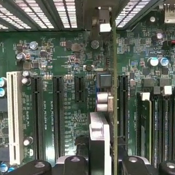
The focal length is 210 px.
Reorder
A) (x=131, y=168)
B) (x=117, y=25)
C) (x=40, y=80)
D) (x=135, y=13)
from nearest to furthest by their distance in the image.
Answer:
(x=131, y=168)
(x=135, y=13)
(x=117, y=25)
(x=40, y=80)

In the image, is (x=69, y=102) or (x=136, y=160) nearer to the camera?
(x=136, y=160)

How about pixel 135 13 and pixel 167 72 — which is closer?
pixel 135 13

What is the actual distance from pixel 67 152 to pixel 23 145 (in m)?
0.042

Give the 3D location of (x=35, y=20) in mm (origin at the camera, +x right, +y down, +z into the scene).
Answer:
(-39, -50, 157)

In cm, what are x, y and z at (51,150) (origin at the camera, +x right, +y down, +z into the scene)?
(-3.5, 6.2, 21.1)

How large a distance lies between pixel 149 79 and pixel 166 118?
4.2 centimetres

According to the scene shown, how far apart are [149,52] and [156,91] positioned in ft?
0.131

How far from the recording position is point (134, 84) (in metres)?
0.206

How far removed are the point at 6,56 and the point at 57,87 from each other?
0.186ft

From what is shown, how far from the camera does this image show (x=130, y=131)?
211 mm

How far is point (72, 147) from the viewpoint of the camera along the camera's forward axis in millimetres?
210

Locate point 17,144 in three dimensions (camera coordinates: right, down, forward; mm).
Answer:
(-64, 52, 197)

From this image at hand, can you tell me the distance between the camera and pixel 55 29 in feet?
0.630

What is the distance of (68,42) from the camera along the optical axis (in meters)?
0.202

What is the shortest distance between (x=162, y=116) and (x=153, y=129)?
0.61 inches

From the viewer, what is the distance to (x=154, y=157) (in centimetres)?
21.3

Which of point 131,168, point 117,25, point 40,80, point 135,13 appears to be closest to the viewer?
point 131,168

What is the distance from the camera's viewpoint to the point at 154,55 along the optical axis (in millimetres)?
205

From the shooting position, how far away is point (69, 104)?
0.207 meters

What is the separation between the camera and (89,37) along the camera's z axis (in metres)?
0.202

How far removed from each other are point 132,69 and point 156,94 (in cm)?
3.3

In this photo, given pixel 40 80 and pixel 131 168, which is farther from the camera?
pixel 40 80
